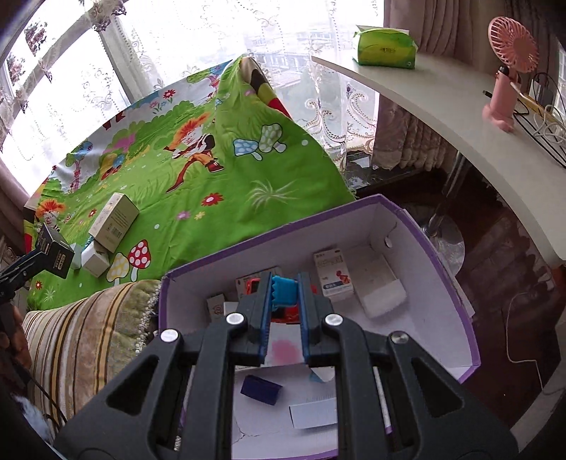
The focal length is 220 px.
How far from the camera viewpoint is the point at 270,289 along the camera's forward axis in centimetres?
10.3

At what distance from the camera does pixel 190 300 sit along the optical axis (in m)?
0.276

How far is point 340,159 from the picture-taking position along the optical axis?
852 mm

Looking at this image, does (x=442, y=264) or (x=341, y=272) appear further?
(x=341, y=272)

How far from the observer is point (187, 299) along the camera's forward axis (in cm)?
27.0

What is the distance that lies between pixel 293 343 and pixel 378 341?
0.205 m

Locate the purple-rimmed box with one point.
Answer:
(470, 314)

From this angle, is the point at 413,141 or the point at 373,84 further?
the point at 413,141

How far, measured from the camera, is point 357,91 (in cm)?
75.4

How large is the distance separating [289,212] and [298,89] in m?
0.584

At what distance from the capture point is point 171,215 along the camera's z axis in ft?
1.032

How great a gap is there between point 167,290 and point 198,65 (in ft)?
2.214

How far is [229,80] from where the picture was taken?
0.432 m

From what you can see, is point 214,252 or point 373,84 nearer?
point 214,252

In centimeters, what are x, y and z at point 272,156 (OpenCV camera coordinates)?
(-2.3, -10.0, 33.3)

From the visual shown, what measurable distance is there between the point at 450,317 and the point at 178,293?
0.332 metres

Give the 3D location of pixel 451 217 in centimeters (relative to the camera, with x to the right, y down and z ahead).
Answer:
(86.4, -1.3, 90.2)

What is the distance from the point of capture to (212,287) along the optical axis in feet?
0.971

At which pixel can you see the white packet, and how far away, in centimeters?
(333, 272), 28.2 centimeters
